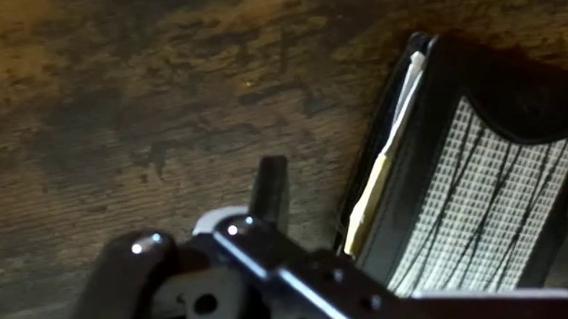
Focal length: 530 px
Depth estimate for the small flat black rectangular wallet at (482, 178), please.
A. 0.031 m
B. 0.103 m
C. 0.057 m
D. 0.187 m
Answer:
D
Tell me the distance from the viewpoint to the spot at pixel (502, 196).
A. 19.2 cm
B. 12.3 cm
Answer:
A
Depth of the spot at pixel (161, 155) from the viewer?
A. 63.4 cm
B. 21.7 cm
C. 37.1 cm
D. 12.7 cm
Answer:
B
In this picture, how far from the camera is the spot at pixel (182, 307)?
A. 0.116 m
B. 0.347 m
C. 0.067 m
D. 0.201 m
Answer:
A
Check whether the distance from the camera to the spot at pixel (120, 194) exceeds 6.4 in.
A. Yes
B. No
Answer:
A
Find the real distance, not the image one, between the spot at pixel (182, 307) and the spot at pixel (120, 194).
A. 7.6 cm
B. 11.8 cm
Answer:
B
